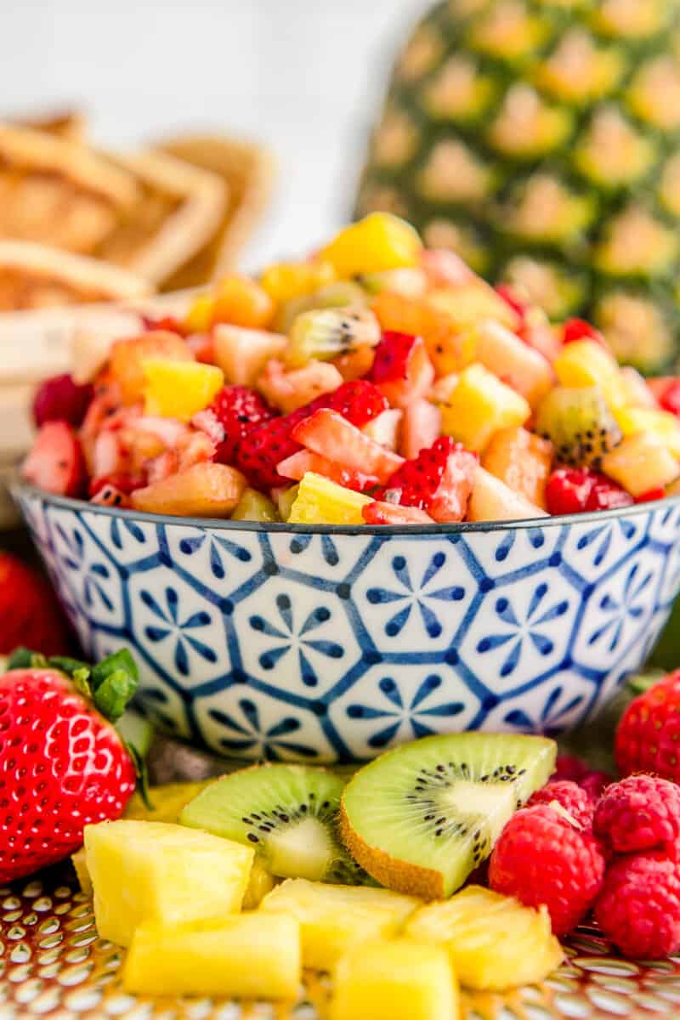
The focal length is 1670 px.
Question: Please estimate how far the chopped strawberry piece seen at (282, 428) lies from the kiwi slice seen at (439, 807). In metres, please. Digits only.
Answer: 0.084

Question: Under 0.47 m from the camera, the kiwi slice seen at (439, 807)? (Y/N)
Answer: Y.

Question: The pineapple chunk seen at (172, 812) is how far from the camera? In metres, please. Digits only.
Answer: 0.344

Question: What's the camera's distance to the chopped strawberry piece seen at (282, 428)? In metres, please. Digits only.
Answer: 0.347

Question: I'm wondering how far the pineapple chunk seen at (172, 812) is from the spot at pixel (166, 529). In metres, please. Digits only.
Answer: 0.059

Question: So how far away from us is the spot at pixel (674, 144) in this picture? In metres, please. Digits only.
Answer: 0.453

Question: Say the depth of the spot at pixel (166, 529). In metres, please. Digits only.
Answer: 0.340

